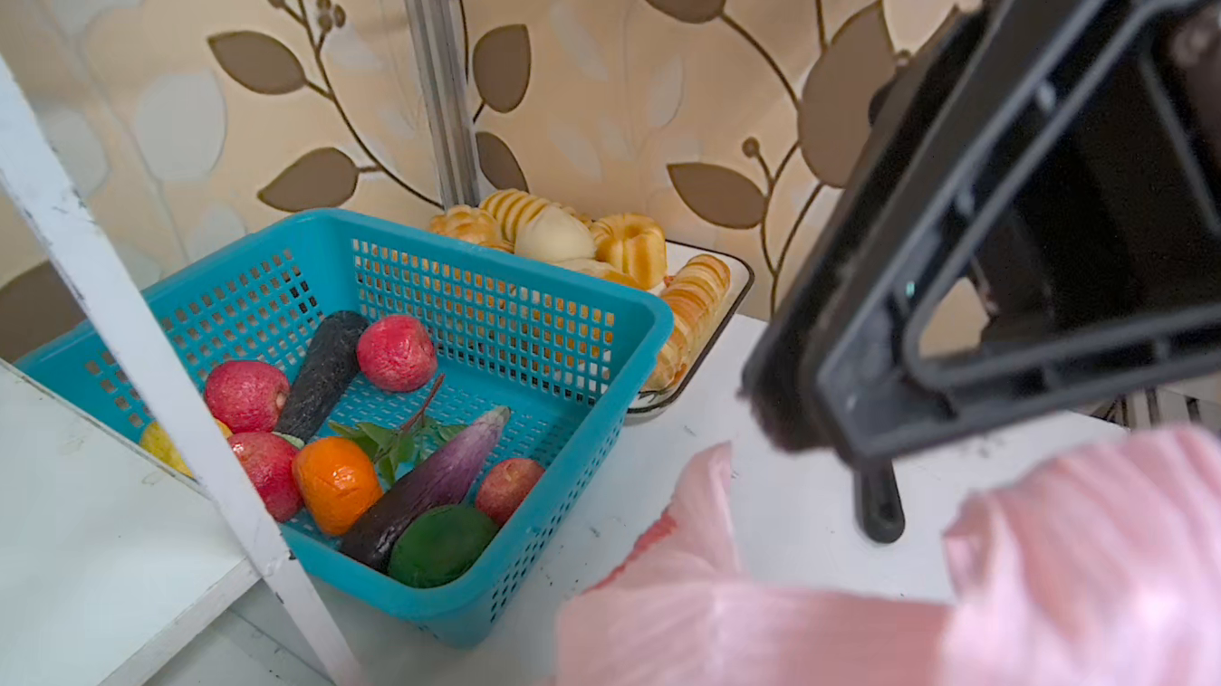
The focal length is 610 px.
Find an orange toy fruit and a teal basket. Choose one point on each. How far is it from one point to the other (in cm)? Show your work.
Orange toy fruit: pixel (331, 469), depth ≈ 37.3 cm
Teal basket: pixel (548, 340), depth ≈ 47.2 cm
Offset in the image plane ≈ 14.7 cm
Depth offset = 47.2 - 37.3 = 9.9 cm
Straight-line distance = sqrt(offset in the image plane^2 + depth offset^2) = sqrt(14.7^2 + 9.9^2) = 17.7 cm
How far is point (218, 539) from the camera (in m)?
0.207
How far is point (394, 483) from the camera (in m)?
0.393
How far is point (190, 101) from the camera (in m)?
0.478
